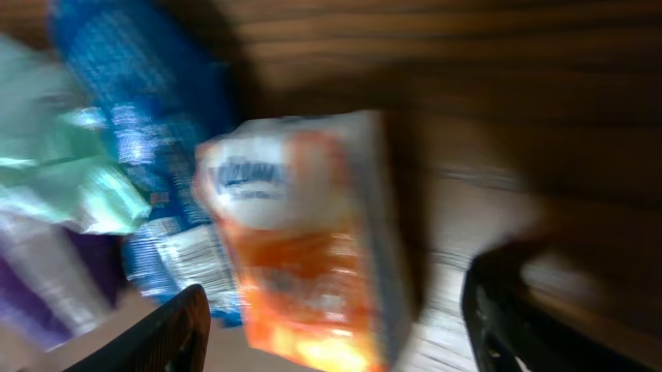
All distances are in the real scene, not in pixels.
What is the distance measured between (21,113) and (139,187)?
0.192 ft

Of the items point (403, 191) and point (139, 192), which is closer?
point (403, 191)

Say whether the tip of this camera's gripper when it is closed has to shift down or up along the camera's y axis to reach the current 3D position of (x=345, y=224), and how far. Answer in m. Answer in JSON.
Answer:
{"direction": "up", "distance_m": 0.025}

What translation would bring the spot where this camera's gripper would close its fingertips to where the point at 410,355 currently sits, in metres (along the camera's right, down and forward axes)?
(0.027, 0.022, 0.015)

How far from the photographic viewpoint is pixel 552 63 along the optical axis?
0.072m

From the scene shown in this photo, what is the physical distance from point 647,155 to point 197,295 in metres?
0.106

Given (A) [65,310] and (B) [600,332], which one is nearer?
(B) [600,332]

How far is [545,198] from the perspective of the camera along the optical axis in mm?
78

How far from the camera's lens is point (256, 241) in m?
0.091

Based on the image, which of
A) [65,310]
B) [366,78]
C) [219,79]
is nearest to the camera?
[366,78]

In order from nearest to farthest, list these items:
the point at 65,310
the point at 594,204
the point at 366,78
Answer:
1. the point at 594,204
2. the point at 366,78
3. the point at 65,310

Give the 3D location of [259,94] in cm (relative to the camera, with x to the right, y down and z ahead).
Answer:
(-2.4, -3.2, 11.8)

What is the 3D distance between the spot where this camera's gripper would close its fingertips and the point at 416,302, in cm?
2.9

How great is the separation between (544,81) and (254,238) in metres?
0.079

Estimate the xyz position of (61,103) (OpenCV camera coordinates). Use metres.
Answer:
(-0.106, -0.032, 0.132)

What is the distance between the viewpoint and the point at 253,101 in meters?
0.120

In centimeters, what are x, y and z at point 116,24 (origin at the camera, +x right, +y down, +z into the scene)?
(-7.1, -5.4, 11.1)

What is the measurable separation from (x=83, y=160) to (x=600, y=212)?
16.6 centimetres

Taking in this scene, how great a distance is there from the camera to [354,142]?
0.078m

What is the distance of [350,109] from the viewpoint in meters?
0.101

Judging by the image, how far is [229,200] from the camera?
91 mm

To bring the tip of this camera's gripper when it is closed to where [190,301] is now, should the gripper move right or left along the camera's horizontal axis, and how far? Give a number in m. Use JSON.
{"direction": "left", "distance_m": 0.034}

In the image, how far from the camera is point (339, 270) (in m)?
0.085

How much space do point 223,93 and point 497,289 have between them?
0.345 feet

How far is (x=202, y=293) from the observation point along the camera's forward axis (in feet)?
0.293

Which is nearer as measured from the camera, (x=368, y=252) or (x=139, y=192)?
(x=368, y=252)
